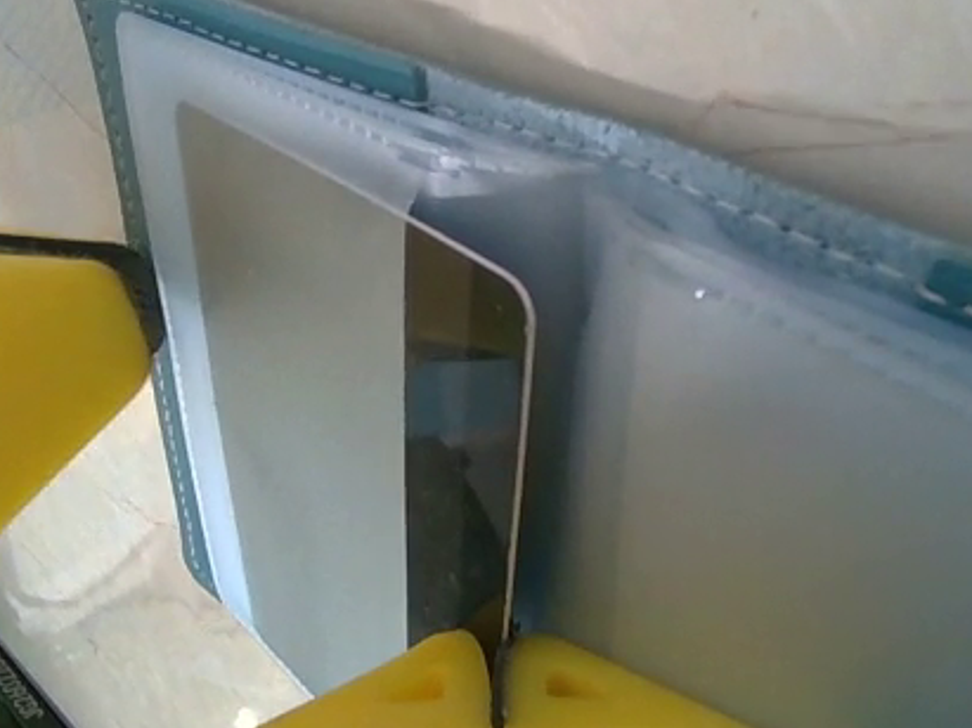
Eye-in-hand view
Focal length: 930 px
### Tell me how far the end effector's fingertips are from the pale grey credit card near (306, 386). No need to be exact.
4 centimetres

